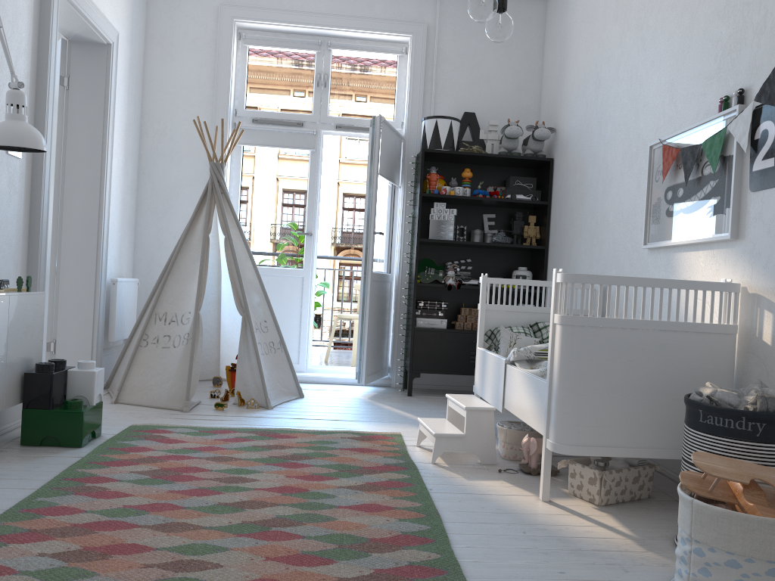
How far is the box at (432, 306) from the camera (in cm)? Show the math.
Opposite edges: (416, 304), (447, 306)
True size ≈ 21.8 cm
Apparent size = √((447 − 416)² + (306 − 304)²) = 31 px
Focal length ≈ 670 px
Distance from the camera = focal length × true size / apparent size = 670 × 21.8 / 31 = 471.2 cm
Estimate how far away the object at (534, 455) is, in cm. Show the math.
Opposite edges: (529, 432), (551, 475)
True size ≈ 20.3 cm
Apparent size = √((551 − 529)² + (475 − 432)²) = 48 px
Distance from the camera = focal length × true size / apparent size = 670 × 20.3 / 48 = 283.4 cm
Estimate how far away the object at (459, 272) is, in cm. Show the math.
Opposite edges: (442, 280), (472, 280)
True size ≈ 21.4 cm
Apparent size = 472 − 442 = 30 px
Distance from the camera = focal length × true size / apparent size = 670 × 21.4 / 30 = 477.9 cm
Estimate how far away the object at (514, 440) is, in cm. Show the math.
Opposite edges: (497, 436), (542, 436)
True size ≈ 20.3 cm
Apparent size = 542 − 497 = 45 px
Distance from the camera = focal length × true size / apparent size = 670 × 20.3 / 45 = 302.2 cm
